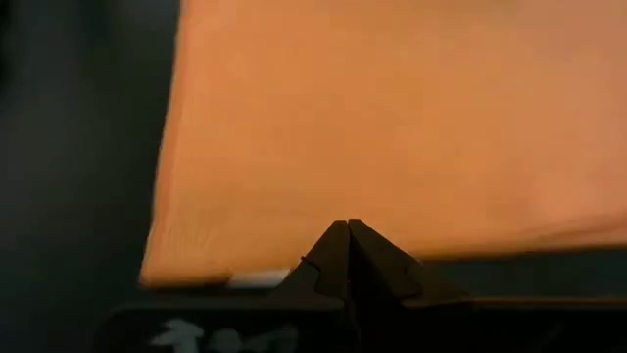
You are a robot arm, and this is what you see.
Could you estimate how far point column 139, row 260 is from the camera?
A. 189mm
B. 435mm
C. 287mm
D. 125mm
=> D.
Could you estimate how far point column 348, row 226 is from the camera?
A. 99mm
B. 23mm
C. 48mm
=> A.
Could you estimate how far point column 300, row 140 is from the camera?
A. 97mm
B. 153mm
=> B.
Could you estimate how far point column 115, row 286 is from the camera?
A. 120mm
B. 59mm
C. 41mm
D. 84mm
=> A.
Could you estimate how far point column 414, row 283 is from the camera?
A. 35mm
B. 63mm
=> B.
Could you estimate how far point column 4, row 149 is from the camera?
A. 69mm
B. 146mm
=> B.
